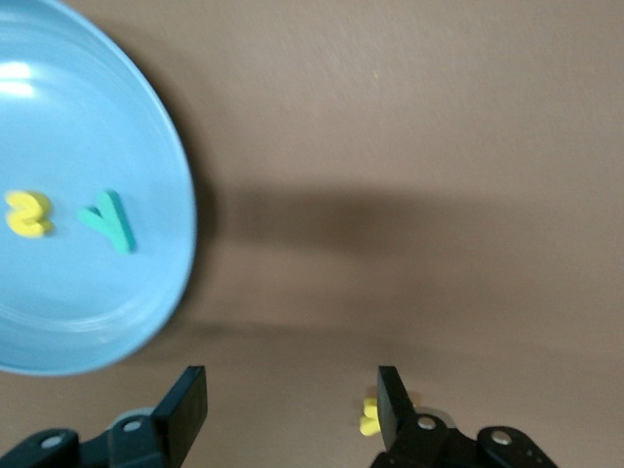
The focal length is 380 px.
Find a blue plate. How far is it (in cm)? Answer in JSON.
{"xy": [146, 322], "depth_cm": 20.3}
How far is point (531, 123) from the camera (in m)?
0.181
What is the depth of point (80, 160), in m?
0.198
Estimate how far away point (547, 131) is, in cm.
18.1
